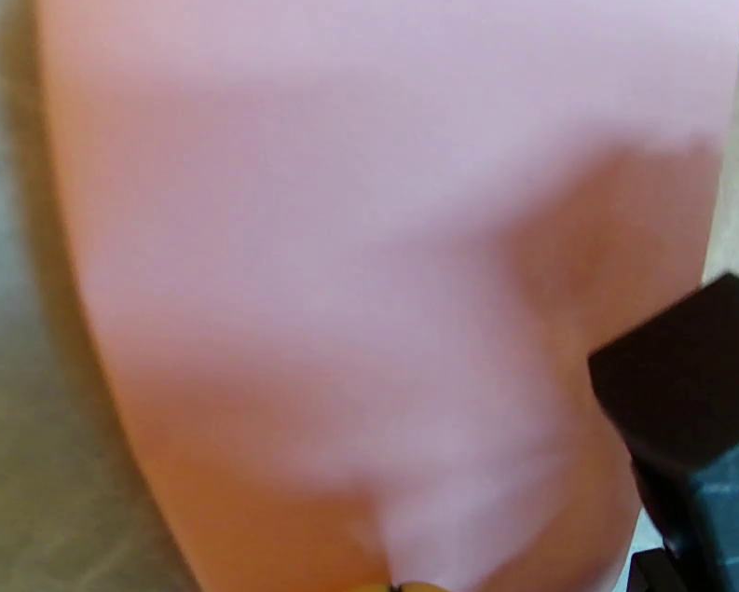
Of the pair the spot at (548, 489) and the spot at (388, 371), the one farther out is the spot at (548, 489).
The image puts the spot at (599, 342) at a depth of 12.4 cm.
Of the spot at (486, 441) and the spot at (13, 121), the one sitting further away is the spot at (486, 441).
Relative to the camera, the spot at (727, 540) sits at a depth of 6.1 cm.
Seen from the camera, the spot at (129, 388) lies at a depth of 7.7 cm.
The distance from the spot at (13, 121) to the spot at (486, 441) is 8.9 cm.
